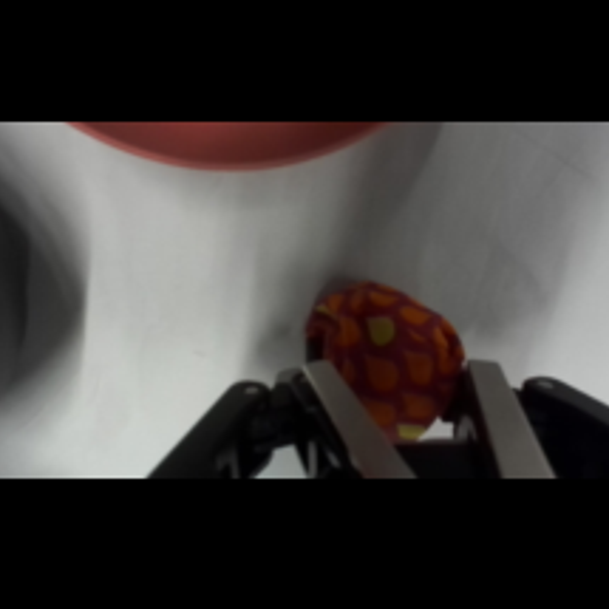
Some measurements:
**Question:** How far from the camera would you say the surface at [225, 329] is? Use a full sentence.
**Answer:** The camera is separated from the surface at [225, 329] by 6.6 inches.

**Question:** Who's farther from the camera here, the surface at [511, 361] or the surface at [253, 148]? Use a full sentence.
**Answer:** In terms of distance to the camera, between the surface at [511, 361] and the surface at [253, 148] the larger belongs to the surface at [511, 361].

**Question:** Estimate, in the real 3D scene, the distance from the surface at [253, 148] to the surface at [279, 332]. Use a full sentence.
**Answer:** The surface at [253, 148] and the surface at [279, 332] sit about 3.5 inches from each other.

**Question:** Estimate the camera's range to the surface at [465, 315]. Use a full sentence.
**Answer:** Relative to the camera, the surface at [465, 315] sits at a depth of 6.5 inches.

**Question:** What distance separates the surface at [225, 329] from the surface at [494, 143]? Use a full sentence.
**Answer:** The distance separating the surface at [225, 329] and the surface at [494, 143] is roughly 5.8 inches.

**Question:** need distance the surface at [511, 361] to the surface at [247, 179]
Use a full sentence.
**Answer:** The vector from the surface at [511, 361] to the surface at [247, 179] has a length of 6.1 inches.

